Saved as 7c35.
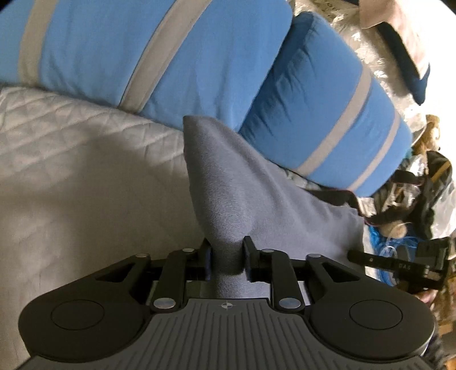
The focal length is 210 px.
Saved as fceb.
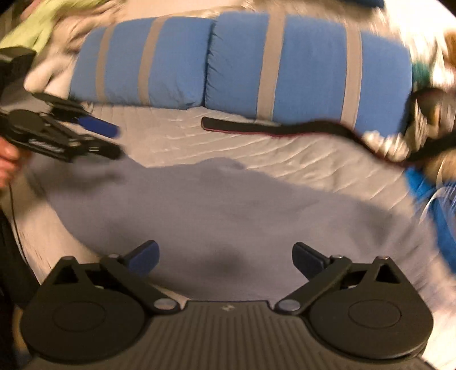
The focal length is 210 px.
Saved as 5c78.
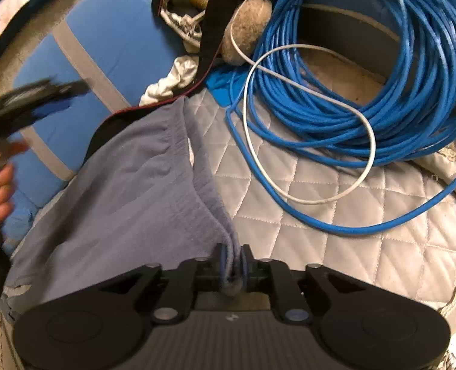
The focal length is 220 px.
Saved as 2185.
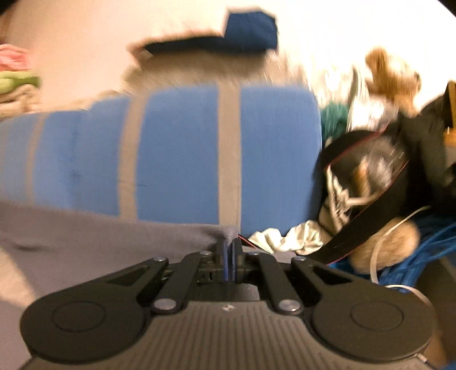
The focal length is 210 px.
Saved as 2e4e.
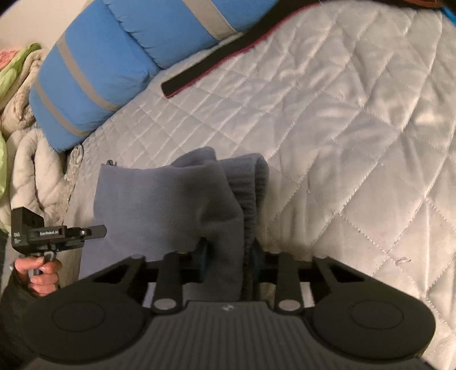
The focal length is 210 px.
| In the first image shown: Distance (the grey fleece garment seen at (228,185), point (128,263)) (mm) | 85 |
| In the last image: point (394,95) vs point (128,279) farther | point (394,95) |
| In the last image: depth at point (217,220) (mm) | 144 |
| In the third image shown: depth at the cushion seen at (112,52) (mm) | 336 |
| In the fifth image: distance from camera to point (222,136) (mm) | 237 |
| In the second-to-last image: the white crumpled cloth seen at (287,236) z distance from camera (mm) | 334 |
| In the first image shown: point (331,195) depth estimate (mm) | 508 |
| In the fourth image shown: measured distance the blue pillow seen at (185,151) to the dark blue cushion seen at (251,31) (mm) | 315 |
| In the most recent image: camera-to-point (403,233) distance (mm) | 94 |
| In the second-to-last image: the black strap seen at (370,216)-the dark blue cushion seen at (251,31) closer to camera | black strap |
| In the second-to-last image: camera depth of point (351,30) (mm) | 441 |
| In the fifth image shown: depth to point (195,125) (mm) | 281 |
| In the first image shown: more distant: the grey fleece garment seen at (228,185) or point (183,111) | point (183,111) |
